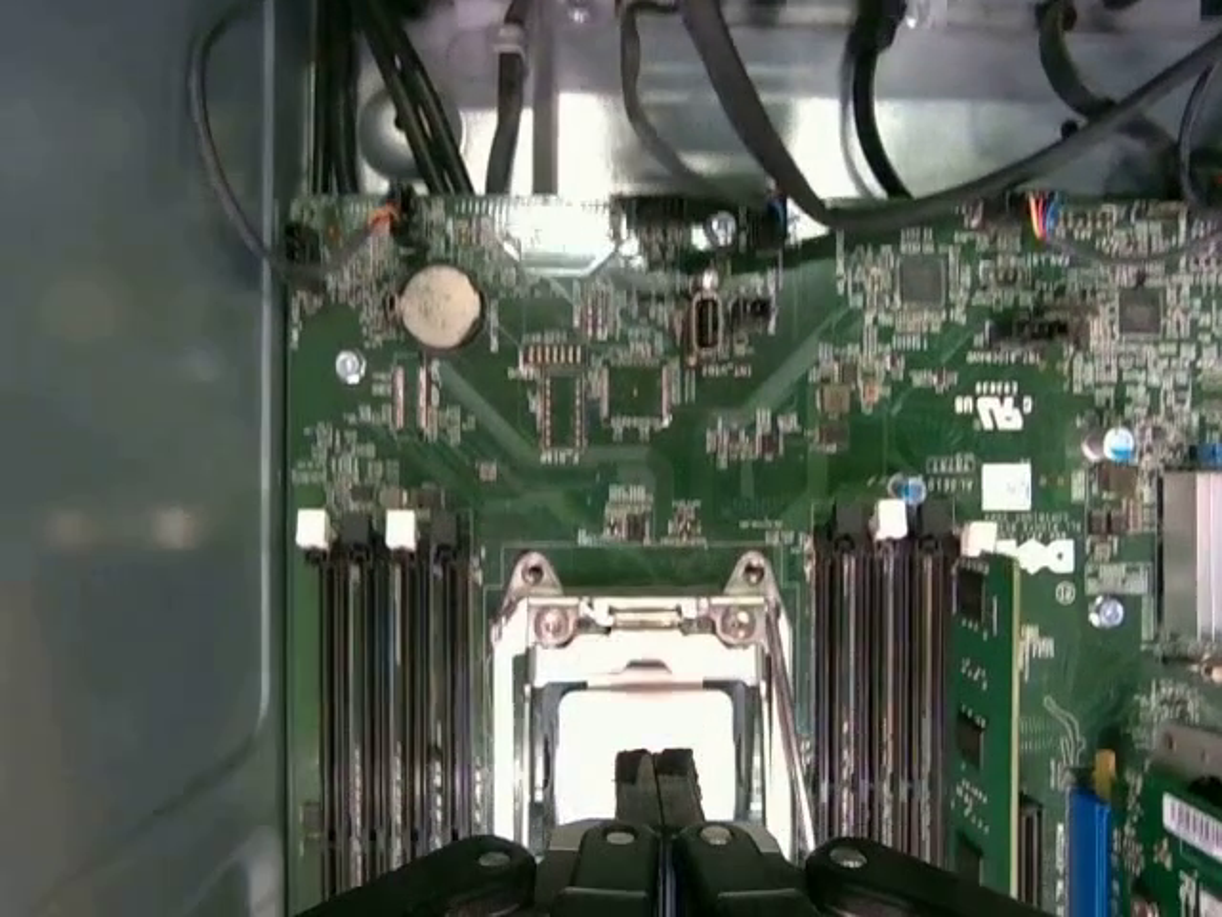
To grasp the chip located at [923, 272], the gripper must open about 1.3 cm.
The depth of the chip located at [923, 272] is 19.7 cm.
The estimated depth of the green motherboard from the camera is 19.8 cm.
